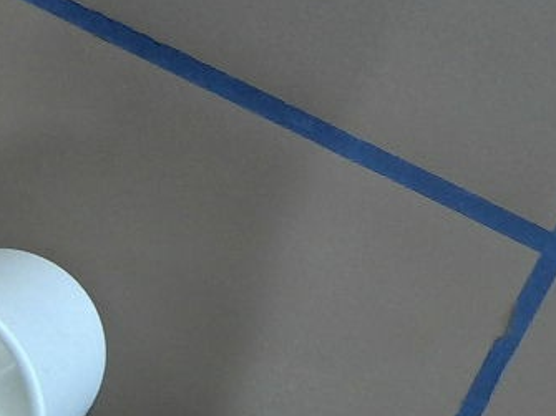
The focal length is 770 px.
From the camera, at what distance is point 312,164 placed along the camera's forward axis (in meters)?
0.327

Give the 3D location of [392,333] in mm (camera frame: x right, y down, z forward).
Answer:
(50, 55, 332)

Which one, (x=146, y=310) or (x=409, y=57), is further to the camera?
(x=146, y=310)

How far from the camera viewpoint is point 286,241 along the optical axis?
13.06 inches

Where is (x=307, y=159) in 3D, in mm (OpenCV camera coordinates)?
(13, -21, 327)

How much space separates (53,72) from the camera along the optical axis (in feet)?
1.088

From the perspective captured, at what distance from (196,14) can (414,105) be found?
0.100 meters

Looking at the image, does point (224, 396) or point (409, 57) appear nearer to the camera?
point (409, 57)

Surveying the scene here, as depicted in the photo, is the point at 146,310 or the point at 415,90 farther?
the point at 146,310

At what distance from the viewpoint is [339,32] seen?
1.050 feet

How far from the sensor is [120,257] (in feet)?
1.112

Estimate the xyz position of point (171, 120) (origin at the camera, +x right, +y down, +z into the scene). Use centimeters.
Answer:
(-4.5, -3.8, 33.0)

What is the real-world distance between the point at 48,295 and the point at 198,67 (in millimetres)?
111

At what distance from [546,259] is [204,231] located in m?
0.147

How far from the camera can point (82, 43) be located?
0.329 meters

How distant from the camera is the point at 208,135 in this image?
12.96 inches

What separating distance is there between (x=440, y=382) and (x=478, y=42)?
147 mm

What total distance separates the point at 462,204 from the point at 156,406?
6.31 inches

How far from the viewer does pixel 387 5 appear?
317mm

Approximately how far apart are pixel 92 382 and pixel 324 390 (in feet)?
0.322

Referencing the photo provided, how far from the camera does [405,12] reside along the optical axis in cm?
31.7
